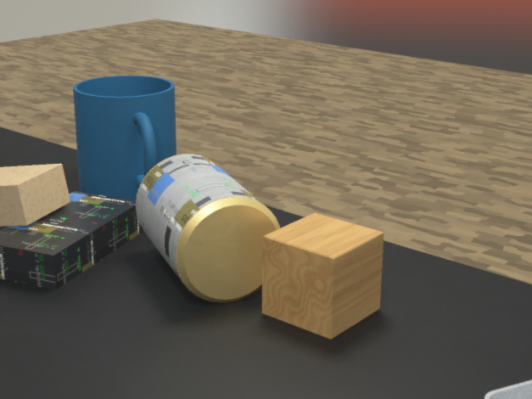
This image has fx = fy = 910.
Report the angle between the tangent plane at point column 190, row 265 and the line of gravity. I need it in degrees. About 0°.
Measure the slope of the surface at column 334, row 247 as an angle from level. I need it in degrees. About 0°.
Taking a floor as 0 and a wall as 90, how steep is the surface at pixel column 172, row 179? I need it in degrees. About 32°.
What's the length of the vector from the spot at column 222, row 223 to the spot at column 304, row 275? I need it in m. About 0.064 metres.
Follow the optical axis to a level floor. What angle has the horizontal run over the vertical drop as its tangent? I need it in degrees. About 70°.
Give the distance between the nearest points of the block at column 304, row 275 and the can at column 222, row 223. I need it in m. About 0.008 metres.
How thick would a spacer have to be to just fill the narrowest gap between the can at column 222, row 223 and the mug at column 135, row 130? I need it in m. About 0.059 metres.
